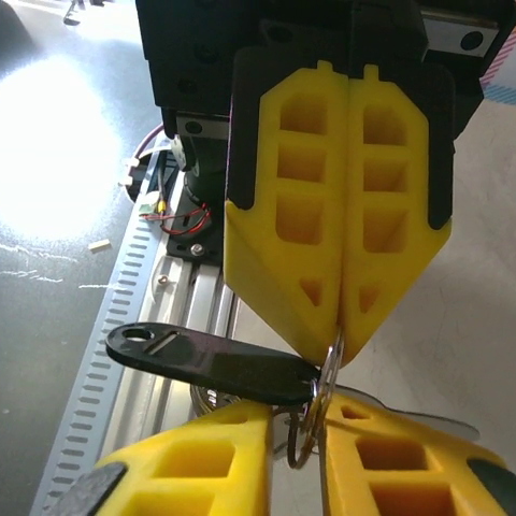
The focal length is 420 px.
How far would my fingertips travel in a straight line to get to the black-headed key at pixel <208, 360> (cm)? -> The gap is 2.3cm.
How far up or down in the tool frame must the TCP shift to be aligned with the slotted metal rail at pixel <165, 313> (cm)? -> Move 16.9cm down.
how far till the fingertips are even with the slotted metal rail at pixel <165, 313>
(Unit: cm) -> 29.6cm along the approach axis.
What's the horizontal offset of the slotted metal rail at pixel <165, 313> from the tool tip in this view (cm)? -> Around 13.0cm to the left.
